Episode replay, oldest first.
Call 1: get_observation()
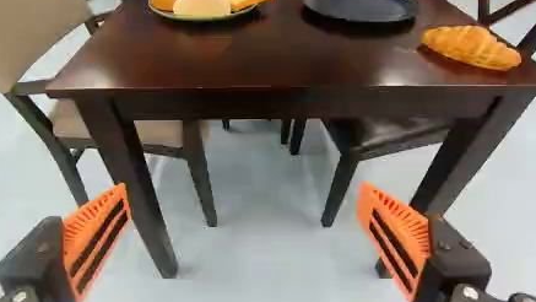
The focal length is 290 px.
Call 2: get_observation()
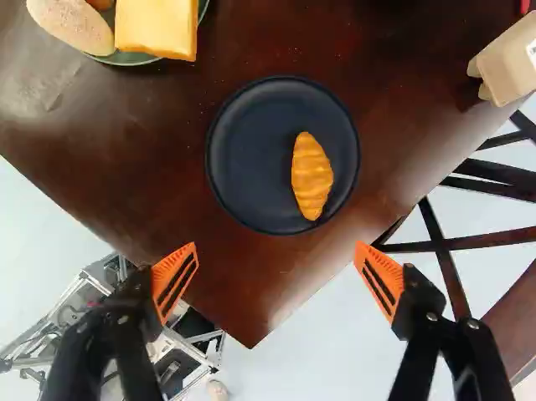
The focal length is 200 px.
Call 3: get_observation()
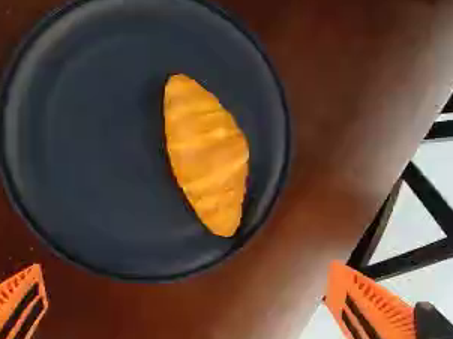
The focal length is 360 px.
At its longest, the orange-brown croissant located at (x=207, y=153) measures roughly 11.7 centimeters.
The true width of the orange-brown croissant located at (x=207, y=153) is 6.9 centimeters.
